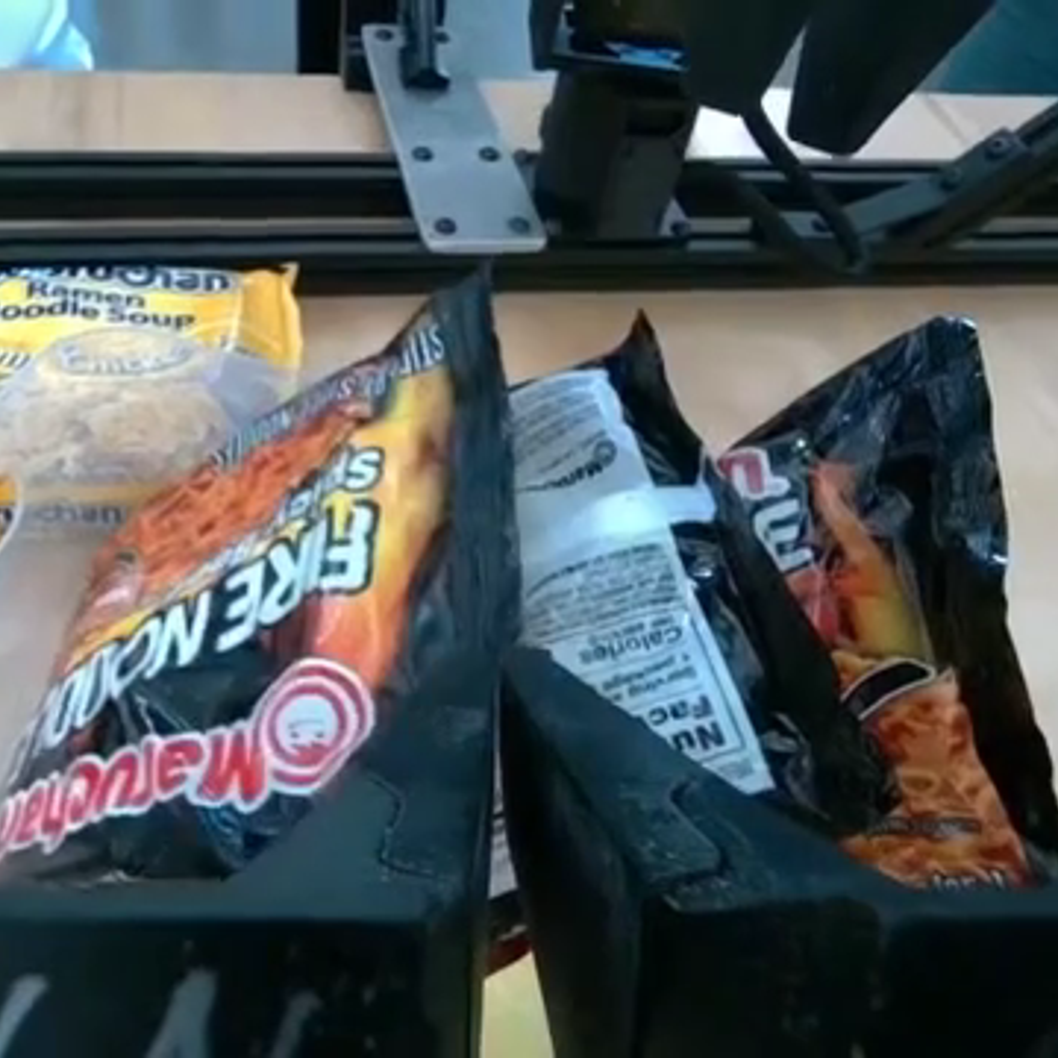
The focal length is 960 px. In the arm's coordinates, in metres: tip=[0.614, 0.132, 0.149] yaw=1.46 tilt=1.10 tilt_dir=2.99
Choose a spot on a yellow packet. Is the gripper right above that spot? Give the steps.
Yellow packet: at (72, 304)
Where the gripper would land: (416, 1050)
Offset right in the picture ≈ -0.116 m
Offset up in the picture ≈ 0.206 m
Picture right, in the arm's axes = (cos(yaw), sin(yaw)) = (cos(1.46), sin(1.46)) = (0.111, 0.994)
Picture up, in the arm's axes = (-sin(yaw), cos(yaw)) = (-0.994, 0.111)
Move = offset right * picture right + offset up * picture up = -0.116 * (0.111, 0.994) + 0.206 * (-0.994, 0.111) = (-0.218, -0.092) m
New position = tip + move = (0.614, 0.132) + (-0.218, -0.092) = (0.396, 0.040) m
Length of the move = sqrt((-0.218)^2 + (-0.092)^2) = 0.237 m
Lined up (within 0.02 m)? 0.237 >= 0.02, so no
